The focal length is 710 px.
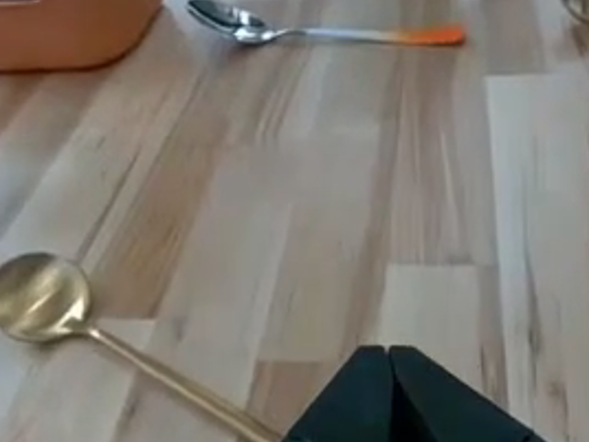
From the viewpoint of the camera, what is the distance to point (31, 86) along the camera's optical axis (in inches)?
17.71

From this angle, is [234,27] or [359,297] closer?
[359,297]

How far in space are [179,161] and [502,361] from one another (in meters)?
0.20

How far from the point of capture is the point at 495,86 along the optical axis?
0.37m

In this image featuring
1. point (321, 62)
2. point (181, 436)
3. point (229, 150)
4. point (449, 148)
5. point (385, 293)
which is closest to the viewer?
point (181, 436)

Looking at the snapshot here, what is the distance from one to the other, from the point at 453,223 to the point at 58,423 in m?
0.17

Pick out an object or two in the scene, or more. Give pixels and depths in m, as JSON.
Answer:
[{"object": "gold spoon", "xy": [121, 339], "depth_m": 0.277}]

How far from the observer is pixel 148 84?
1.407ft

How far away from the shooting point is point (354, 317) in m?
0.27

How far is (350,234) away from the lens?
30.3 centimetres

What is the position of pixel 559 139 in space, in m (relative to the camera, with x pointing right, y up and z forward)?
(0.125, 0.038, 0.331)

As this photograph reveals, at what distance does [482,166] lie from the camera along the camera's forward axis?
1.063 ft

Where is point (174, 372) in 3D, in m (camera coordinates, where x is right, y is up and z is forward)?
(-0.044, -0.055, 0.260)

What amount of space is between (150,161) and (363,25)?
0.557 feet

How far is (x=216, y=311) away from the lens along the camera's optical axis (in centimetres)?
28.0

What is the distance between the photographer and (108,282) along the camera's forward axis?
0.30 meters

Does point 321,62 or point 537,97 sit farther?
point 321,62

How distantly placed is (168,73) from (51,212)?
0.428ft
